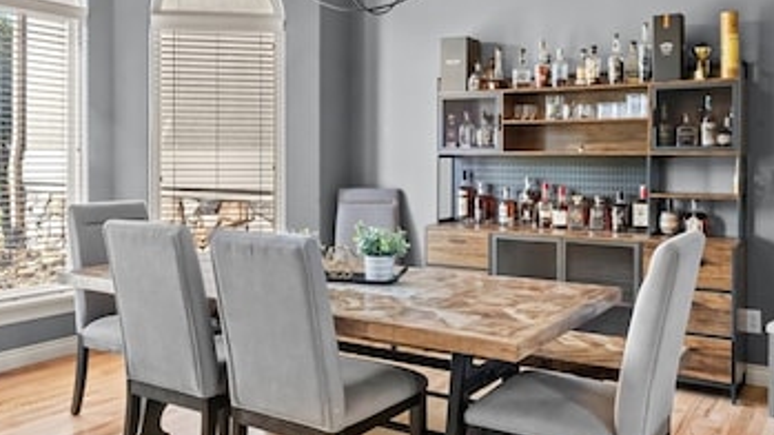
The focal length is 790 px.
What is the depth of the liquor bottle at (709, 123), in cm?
411.3
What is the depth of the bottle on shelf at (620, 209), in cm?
446.5
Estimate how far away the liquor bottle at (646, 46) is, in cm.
437.1
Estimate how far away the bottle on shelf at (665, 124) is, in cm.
425.8
